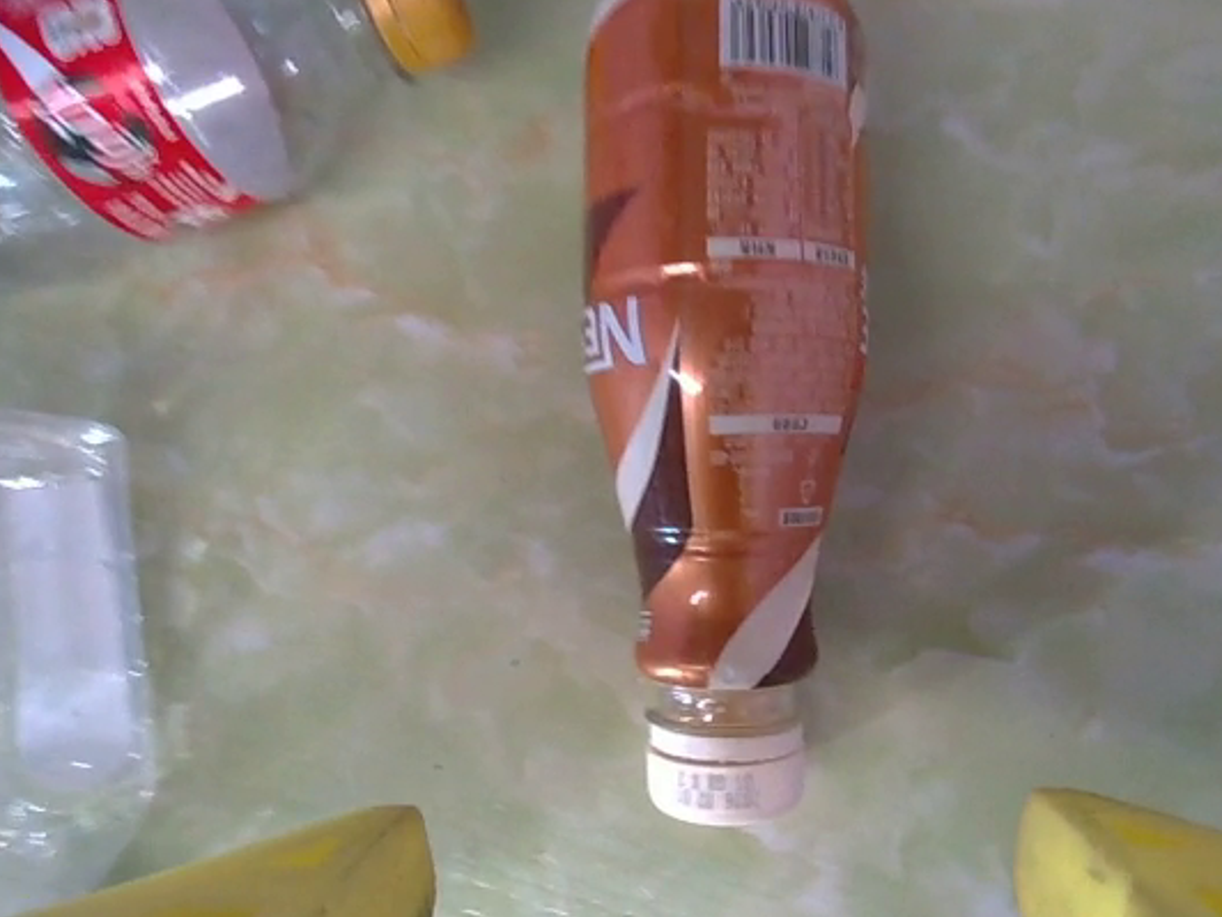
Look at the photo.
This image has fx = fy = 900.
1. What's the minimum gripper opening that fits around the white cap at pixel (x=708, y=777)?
~1.7 centimetres.
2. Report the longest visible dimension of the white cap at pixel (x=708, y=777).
~3.0 centimetres.
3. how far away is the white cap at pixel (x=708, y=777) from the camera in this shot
~17.0 centimetres.
